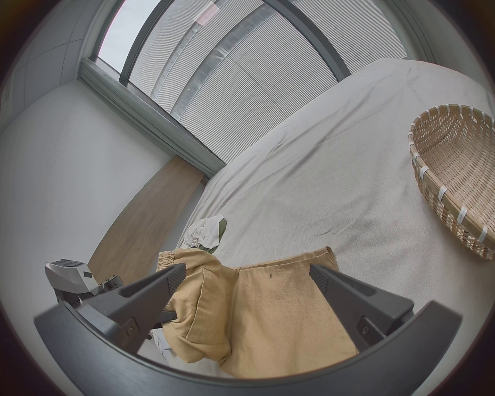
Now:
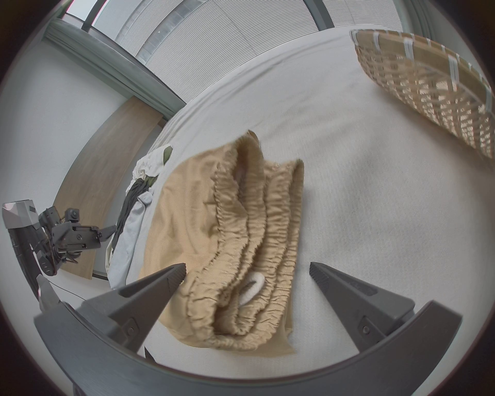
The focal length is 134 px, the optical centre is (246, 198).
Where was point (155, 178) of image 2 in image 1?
[211, 250]
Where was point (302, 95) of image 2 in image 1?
[364, 202]
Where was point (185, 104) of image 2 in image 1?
[225, 164]
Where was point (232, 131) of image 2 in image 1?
[301, 232]
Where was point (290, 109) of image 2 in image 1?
[357, 222]
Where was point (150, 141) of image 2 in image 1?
[194, 199]
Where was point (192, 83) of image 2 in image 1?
[230, 145]
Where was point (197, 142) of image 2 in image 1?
[260, 229]
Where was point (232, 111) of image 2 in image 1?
[293, 202]
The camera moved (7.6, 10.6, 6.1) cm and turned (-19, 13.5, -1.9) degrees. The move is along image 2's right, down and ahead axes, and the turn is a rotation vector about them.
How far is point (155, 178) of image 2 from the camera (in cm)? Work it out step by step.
Same point in image 1: (211, 250)
Lens distortion: too large to triangulate
Depth by eye ≈ 43.9 cm
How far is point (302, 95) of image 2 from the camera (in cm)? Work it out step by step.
Same point in image 1: (364, 202)
Lens distortion: too large to triangulate
Depth by eye ≈ 17.0 cm
